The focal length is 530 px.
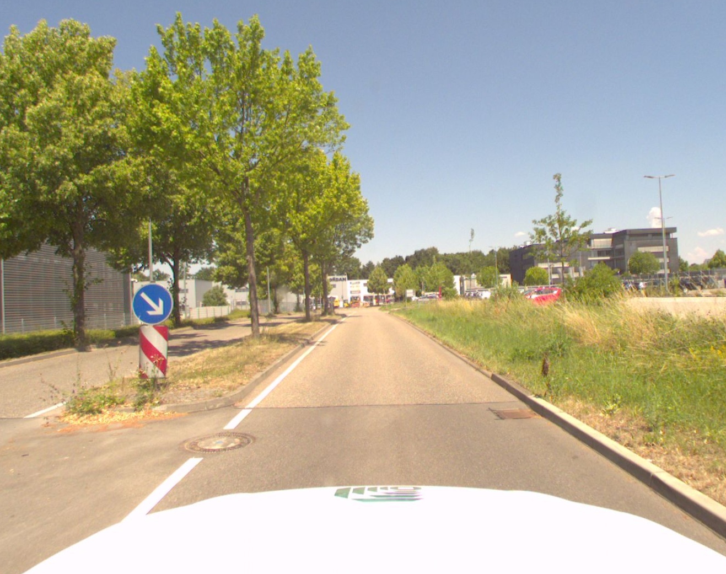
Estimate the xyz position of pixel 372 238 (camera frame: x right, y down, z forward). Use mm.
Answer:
(800, -3830, 42548)

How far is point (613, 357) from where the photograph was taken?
8546mm

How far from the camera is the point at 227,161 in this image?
1338cm

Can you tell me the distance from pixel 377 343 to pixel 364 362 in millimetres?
4398

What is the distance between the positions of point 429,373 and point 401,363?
1.63 meters

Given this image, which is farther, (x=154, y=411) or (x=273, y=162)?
(x=273, y=162)

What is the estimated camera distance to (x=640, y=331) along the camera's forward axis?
8842mm

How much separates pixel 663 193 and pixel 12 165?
1822 inches

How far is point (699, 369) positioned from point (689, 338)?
1.76 m

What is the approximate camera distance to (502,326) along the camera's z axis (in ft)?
50.6

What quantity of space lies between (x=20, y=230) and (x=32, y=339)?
26.6 ft

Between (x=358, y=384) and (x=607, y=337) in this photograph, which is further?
(x=607, y=337)

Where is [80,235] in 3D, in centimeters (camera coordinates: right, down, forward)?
(-923, -167, 1766)

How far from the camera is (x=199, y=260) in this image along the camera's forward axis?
2972 cm

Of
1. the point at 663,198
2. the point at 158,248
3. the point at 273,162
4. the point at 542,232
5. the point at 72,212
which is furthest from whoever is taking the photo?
the point at 663,198

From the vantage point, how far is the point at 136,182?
16.2m

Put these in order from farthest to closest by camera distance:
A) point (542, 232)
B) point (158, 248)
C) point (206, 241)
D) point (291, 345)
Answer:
point (158, 248) → point (206, 241) → point (542, 232) → point (291, 345)

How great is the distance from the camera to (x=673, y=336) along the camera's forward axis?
851 centimetres

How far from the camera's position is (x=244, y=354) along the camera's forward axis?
1301cm

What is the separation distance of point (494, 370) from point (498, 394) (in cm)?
179

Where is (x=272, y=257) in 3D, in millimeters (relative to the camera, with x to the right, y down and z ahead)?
(-7463, -2387, 44362)

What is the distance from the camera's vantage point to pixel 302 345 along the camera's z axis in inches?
615

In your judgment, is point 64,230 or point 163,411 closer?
point 163,411
